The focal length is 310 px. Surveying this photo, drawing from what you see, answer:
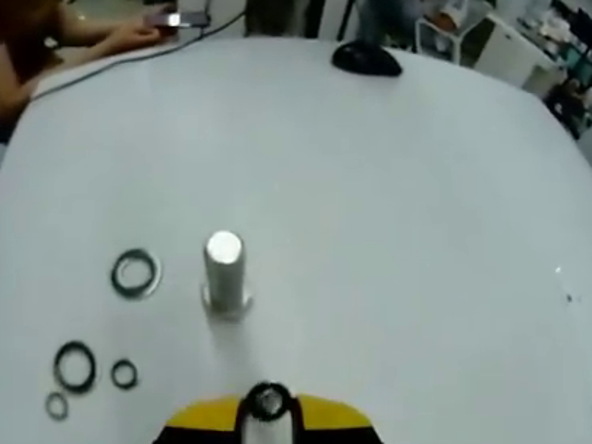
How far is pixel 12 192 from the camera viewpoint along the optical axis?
19.9cm

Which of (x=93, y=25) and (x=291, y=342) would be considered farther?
(x=93, y=25)

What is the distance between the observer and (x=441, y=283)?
0.225m

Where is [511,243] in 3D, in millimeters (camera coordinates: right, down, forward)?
(232, 14, 272)

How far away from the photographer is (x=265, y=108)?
1.000 ft

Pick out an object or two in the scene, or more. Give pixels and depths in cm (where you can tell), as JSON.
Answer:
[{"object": "large upright bolt", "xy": [221, 272], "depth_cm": 13.6}, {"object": "small washer", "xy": [269, 403]}, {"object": "large washer", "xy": [134, 272], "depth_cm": 18.3}]

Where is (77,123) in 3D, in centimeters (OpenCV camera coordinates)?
(-22.7, -11.6, 25.9)

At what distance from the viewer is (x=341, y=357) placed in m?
0.178

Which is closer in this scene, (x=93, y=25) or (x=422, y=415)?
(x=422, y=415)

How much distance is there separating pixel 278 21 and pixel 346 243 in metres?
2.151

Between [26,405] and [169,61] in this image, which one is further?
[169,61]

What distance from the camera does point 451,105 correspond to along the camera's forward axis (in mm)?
411

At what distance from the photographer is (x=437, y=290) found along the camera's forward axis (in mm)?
220

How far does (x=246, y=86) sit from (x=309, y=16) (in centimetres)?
46.0

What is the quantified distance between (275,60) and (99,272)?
337 mm

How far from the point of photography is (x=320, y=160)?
0.272 m

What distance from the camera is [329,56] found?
0.412 m

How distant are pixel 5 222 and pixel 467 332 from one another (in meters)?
0.401
